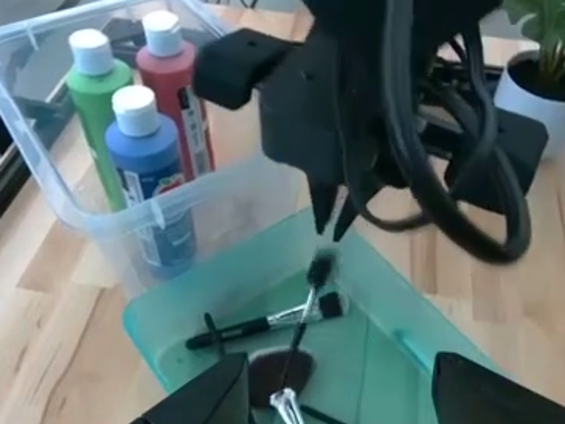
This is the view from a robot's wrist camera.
<question>Is the green bin at pixel (x=169, y=345) within a radius of 800 mm around the gripper fingertips?</question>
<answer>Yes</answer>
<question>What advance is still needed to bring the fingertips level with the thin dark-handled brush at pixel (x=314, y=303)? No need to be exact.</question>
<answer>The thin dark-handled brush at pixel (x=314, y=303): 309 mm.</answer>
